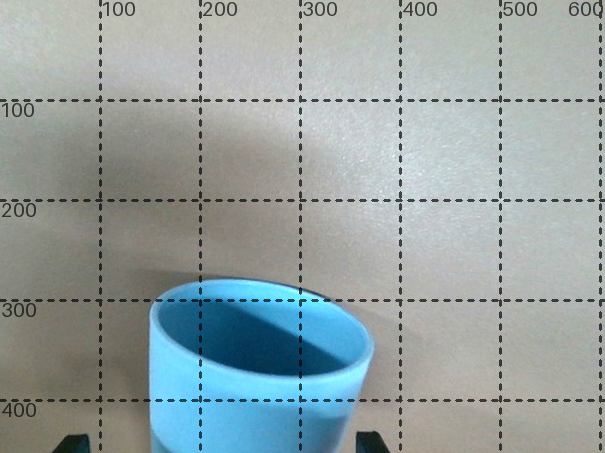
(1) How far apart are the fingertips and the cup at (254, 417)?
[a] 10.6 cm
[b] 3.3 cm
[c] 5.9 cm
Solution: [b]
